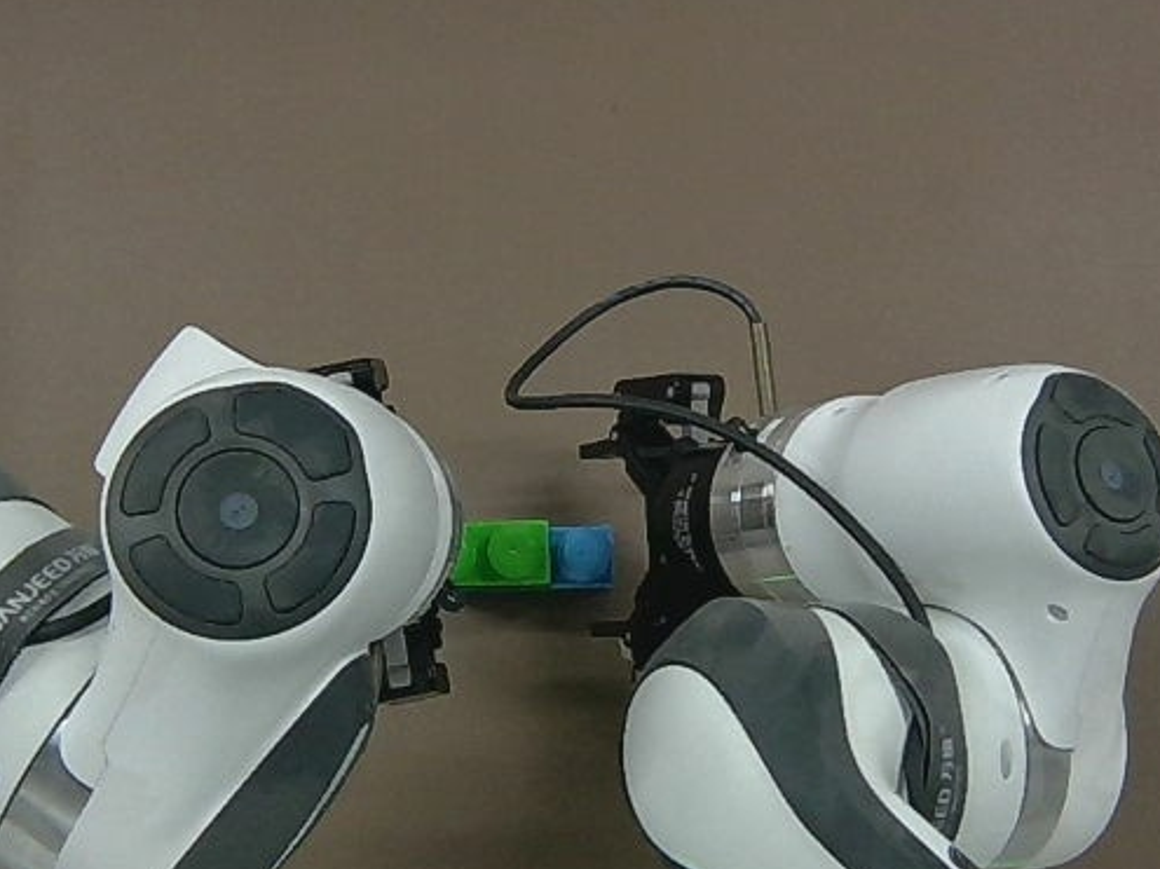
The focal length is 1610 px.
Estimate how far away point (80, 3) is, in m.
0.886
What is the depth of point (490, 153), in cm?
87.9
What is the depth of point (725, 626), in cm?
51.4
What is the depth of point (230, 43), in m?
0.885
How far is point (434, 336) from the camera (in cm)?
87.2
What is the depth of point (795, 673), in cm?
49.2
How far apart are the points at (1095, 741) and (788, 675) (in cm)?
12.2
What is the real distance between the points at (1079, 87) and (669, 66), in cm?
22.6
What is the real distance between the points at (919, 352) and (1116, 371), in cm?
10.6
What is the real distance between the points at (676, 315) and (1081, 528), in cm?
39.3
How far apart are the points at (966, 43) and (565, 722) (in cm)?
43.0
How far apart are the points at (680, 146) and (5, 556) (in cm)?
51.1
